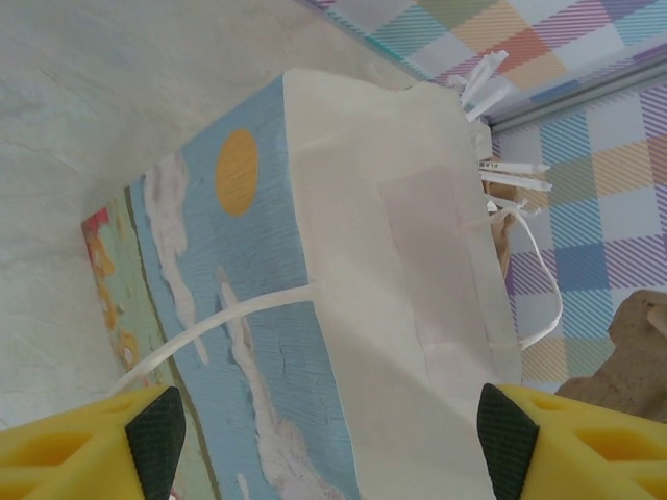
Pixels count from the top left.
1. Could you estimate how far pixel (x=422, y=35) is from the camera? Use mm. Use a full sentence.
From where the picture was taken, pixel (x=422, y=35) is about 638 millimeters away.
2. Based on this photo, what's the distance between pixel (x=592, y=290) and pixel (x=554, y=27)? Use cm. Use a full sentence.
As the crow flies, pixel (x=592, y=290) to pixel (x=554, y=27) is 46.8 centimeters.
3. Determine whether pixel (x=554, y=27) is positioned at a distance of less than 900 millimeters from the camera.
Yes
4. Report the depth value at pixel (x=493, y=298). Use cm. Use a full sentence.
Measured from the camera, pixel (x=493, y=298) is 21.5 centimeters away.
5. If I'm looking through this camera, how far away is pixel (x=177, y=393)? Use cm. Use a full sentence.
The camera sees pixel (x=177, y=393) at a depth of 8.9 centimeters.
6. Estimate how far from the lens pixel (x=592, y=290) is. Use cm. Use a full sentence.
In this image, the depth of pixel (x=592, y=290) is roughly 76.8 centimeters.
